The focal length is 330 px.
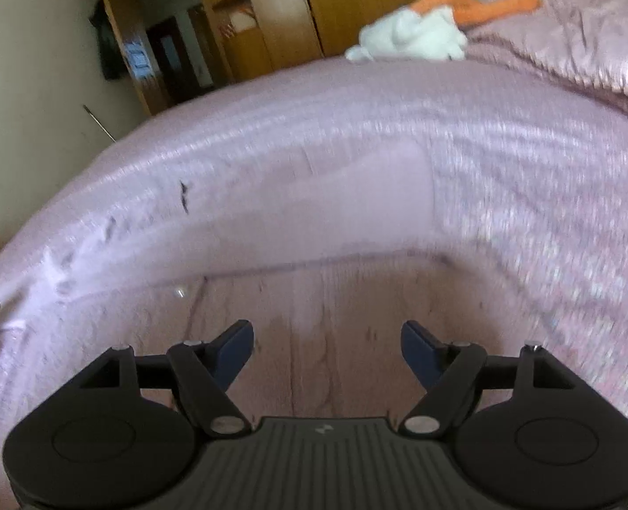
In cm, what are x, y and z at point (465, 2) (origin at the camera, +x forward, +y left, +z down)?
(69.9, -44.6, -76.3)

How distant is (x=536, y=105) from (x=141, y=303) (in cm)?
57.9

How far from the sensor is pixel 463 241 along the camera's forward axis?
0.709 feet

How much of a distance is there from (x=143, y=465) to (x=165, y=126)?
1.138 metres

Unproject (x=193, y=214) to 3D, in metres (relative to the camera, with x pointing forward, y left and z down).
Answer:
(0.358, 0.137, -0.046)

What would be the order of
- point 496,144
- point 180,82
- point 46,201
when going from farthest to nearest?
point 180,82
point 46,201
point 496,144

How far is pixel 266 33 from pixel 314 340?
107.15 inches

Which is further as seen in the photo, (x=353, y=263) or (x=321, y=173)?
(x=321, y=173)

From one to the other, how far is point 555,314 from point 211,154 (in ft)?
1.736

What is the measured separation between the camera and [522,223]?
21.2 centimetres

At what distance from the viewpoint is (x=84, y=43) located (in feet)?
6.050

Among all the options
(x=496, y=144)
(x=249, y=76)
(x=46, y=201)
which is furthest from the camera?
(x=249, y=76)

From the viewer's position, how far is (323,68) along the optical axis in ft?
3.513

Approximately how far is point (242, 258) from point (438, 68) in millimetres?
717

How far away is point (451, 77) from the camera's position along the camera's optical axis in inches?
22.83

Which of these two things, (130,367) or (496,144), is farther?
(496,144)

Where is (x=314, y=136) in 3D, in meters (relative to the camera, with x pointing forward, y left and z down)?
(0.444, 0.001, -0.166)

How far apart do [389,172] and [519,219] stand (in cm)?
13.8

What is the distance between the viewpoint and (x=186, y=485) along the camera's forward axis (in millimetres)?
40

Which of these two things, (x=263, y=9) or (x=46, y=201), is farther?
(x=263, y=9)

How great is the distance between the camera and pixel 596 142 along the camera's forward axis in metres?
0.271

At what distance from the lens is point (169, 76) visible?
2.967 meters

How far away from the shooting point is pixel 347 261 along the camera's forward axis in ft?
0.761
